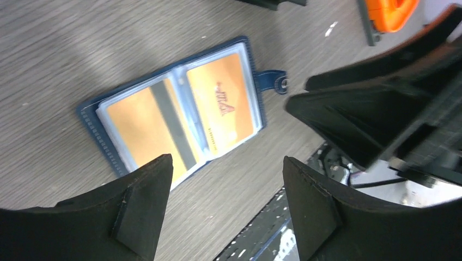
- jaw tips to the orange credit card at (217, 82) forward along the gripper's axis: 0.088 m
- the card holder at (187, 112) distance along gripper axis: 0.061 m
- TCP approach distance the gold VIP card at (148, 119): 0.044 m
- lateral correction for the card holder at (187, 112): left 0.034 m
